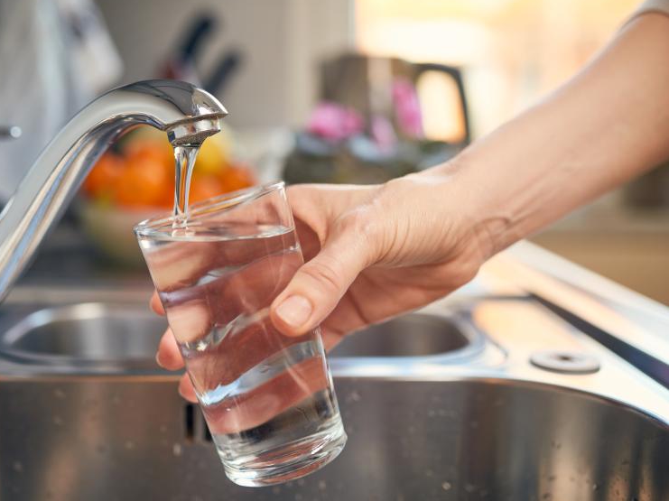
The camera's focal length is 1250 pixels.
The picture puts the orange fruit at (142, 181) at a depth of 119.8 cm.
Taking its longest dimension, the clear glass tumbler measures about 15.7 cm.
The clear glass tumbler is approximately 7.3 cm in width.
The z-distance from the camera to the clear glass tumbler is 67.1 cm.
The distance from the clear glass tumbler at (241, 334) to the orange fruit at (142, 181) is 54.8 cm.
